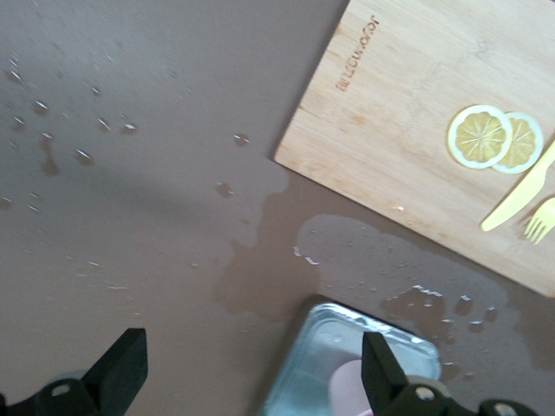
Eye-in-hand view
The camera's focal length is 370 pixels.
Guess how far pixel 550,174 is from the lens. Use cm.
35.6 cm
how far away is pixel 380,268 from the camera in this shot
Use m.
0.384 m
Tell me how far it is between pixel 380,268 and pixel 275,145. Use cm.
16.9 cm
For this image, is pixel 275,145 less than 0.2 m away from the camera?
No
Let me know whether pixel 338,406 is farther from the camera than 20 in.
No
